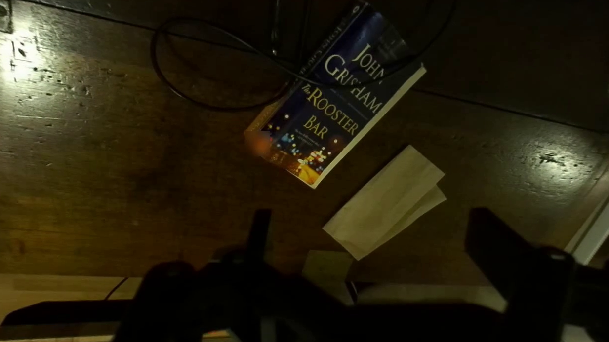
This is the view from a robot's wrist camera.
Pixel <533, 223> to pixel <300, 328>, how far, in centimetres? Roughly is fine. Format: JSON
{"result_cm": 68}
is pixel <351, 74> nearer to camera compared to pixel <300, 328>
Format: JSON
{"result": false}
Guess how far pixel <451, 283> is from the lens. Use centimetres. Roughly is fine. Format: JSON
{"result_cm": 66}
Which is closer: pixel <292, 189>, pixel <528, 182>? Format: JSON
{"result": "pixel <292, 189>"}
